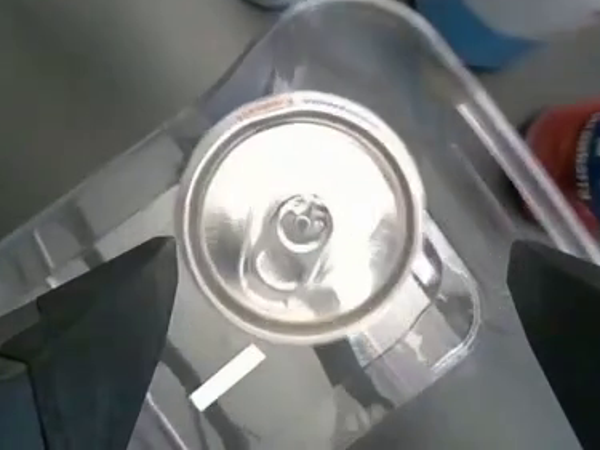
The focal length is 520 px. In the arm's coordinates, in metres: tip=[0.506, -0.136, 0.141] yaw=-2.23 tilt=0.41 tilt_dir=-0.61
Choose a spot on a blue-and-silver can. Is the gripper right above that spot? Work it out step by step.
Blue-and-silver can: pixel (303, 229)
Going straight down, the gripper lands at: (344, 247)
Gap right in the image: about -0.009 m
Gap up in the image: about 0.004 m
Image right, in the arm's axes = (cos(yaw), sin(yaw)) = (cos(-2.23), sin(-2.23)) = (-0.612, -0.790)
Image up, in the arm's axes = (-sin(yaw), cos(yaw)) = (0.790, -0.612)
Move = gap right * image right + gap up * image up = -0.009 * (-0.612, -0.790) + 0.004 * (0.790, -0.612) = (0.009, 0.005) m
Target = tip + move = (0.506, -0.136) + (0.009, 0.005) = (0.515, -0.131) m
Length of the move = sqrt(0.009^2 + 0.005^2) = 0.010 m
Lined up (within 0.02 m)? 0.010 < 0.02, so yes
